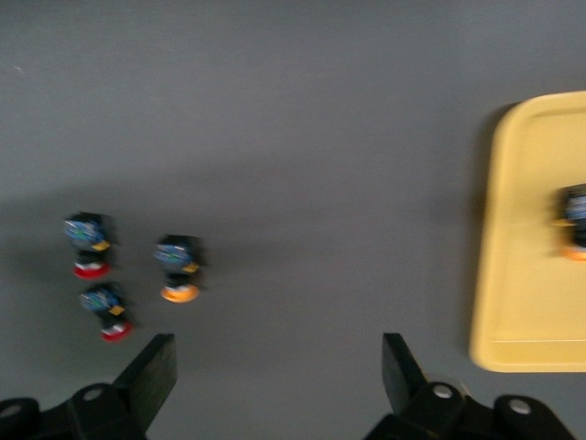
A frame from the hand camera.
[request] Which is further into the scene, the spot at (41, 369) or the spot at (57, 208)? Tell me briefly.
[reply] It's the spot at (41, 369).
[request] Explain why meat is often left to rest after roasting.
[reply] Resting lets the juices settle back through the meat, so less is lost when it is cut.
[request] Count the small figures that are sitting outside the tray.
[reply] There are three small figures outside the tray.
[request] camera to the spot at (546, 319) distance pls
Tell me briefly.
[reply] Approximately 43.7 centimetres.
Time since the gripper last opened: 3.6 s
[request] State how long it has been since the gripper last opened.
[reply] It has been 3.6 seconds since the gripper last opened.
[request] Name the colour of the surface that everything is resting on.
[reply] Grey
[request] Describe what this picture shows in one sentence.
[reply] A gripper's black jaws are over a grey surface with three small penguin-like figures on the left and a yellow tray holding another on the right.
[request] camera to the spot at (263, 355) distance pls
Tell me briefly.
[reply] About 51.2 centimetres from the camera.
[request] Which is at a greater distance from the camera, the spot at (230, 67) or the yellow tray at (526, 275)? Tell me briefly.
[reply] Looks like the yellow tray at (526, 275).
